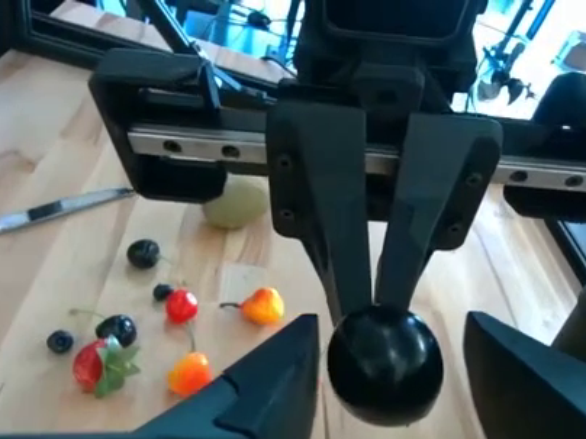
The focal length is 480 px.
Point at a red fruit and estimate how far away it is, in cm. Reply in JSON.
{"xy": [87, 362], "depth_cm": 29.4}
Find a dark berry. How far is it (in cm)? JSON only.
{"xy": [116, 326], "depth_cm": 32.2}
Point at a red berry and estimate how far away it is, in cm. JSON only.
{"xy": [180, 302], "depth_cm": 35.7}
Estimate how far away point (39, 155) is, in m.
0.440
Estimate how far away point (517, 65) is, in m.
3.601
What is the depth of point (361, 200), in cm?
13.3
